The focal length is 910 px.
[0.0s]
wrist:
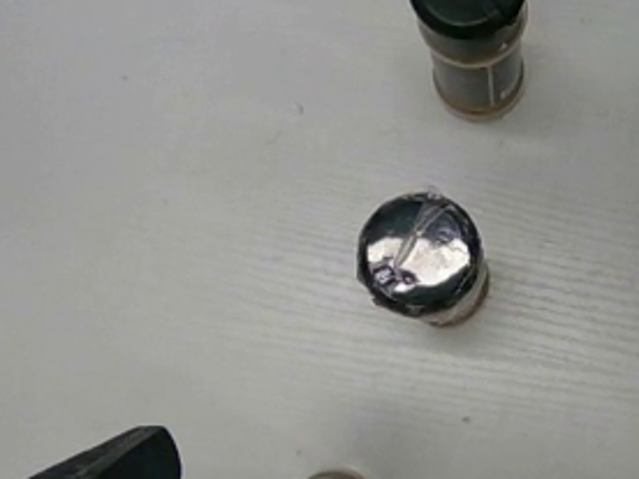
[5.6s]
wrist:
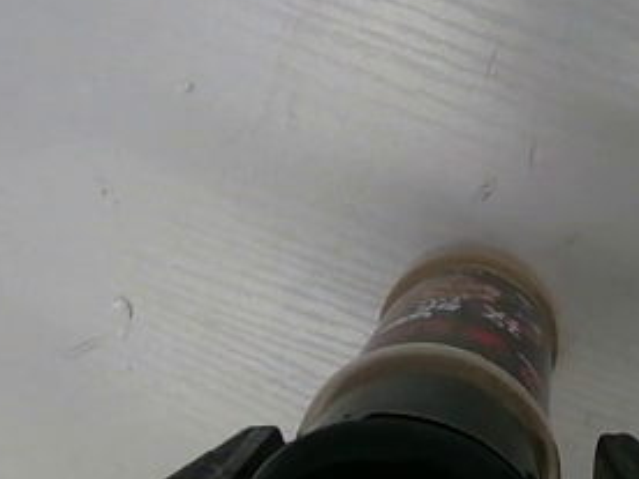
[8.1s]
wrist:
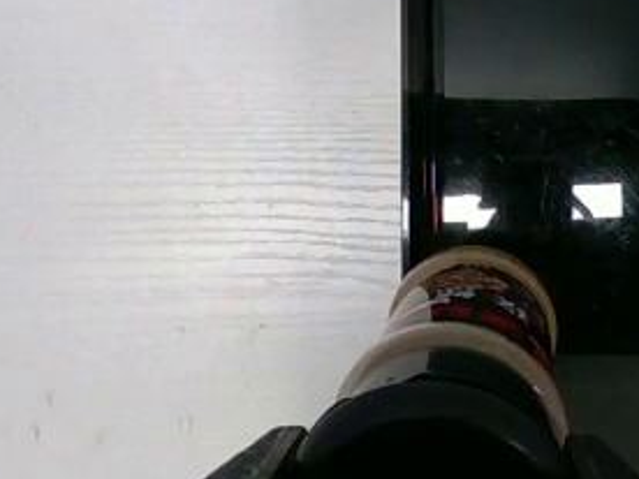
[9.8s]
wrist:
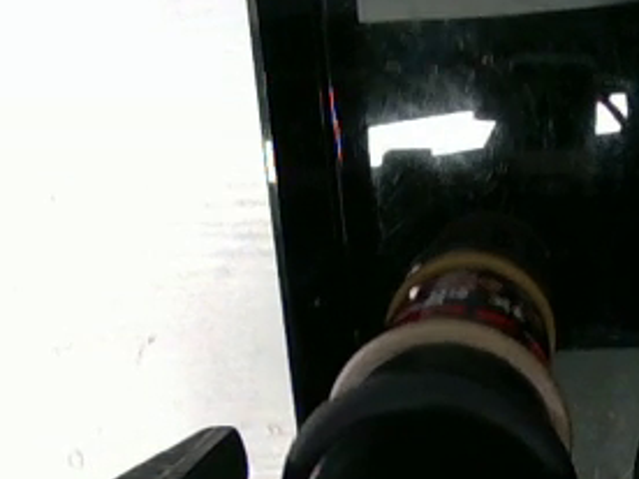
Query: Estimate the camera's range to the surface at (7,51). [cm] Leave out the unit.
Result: 23.5
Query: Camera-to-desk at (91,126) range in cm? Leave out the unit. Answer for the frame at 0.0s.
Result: 44.3
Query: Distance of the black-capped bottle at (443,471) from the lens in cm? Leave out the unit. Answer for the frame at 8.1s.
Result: 11.5
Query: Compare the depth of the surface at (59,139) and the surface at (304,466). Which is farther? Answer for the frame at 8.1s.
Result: surface at (59,139)
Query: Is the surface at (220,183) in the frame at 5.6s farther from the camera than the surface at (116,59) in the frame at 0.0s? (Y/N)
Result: N.
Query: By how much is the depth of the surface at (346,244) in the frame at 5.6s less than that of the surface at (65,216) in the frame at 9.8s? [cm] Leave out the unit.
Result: 3.2
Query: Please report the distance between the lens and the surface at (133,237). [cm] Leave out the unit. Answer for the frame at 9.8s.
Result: 23.5
